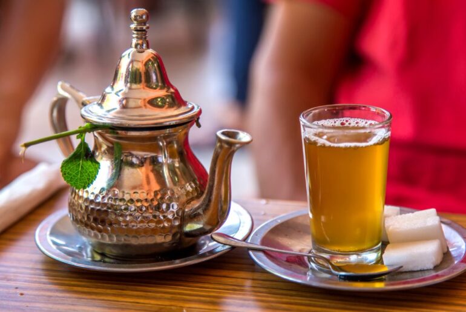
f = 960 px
To fit around the teapot lid, the fingers should spread 74 mm.
Judging from the image, the glass of tea at <347, 179> is about 99 mm long.
Width-wise, the glass of tea at <347, 179> comes in at 49 mm.
Edge to edge, the silver teapot at <146, 161> spans 116 mm.
